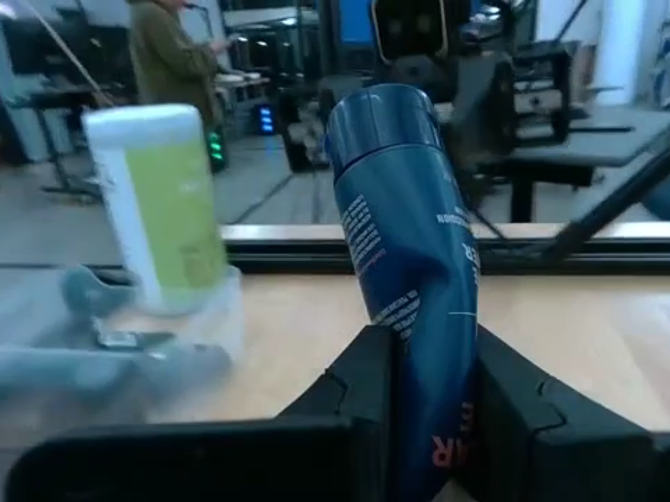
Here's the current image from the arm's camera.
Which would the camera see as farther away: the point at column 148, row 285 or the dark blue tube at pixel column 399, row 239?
point at column 148, row 285
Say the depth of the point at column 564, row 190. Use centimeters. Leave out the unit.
86.8
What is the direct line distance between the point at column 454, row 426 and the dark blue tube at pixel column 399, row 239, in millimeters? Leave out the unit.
39
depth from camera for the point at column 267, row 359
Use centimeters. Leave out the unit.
42.8
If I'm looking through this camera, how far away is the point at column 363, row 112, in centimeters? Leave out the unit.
11.0
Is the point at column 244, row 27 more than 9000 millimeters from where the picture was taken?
Nope
